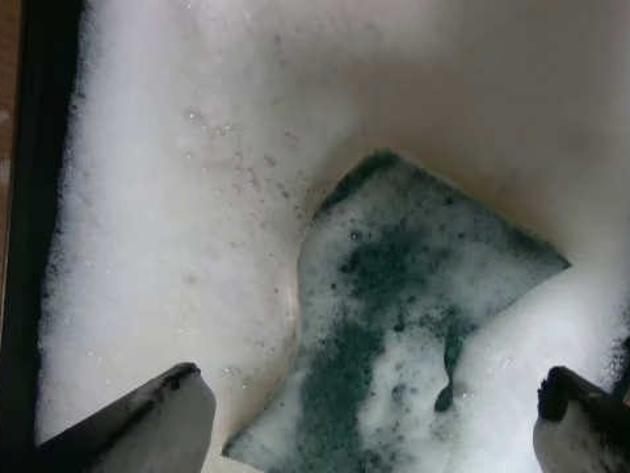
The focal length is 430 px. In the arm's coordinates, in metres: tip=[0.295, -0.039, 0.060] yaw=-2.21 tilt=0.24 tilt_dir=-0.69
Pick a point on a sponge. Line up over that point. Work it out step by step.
Sponge: pixel (395, 315)
Where the gripper would land: (367, 309)
Gap right in the picture ≈ 0.010 m
Gap up in the picture ≈ -0.003 m
Picture right, in the arm's axes = (cos(yaw), sin(yaw)) = (cos(-2.21), sin(-2.21)) = (-0.597, -0.803)
Picture up, in the arm's axes = (-sin(yaw), cos(yaw)) = (0.803, -0.597)
Move = gap right × picture right + gap up × picture up = 0.010 × (-0.597, -0.803) + (-0.003) × (0.803, -0.597) = (-0.008, -0.006) m
New position = tip + move = (0.295, -0.039) + (-0.008, -0.006) = (0.287, -0.045) m
Distance to move = √((-0.008)² + (-0.006)²) = 0.010 m
Lined up before moving (within 0.02 m)? 0.010 < 0.02, so yes
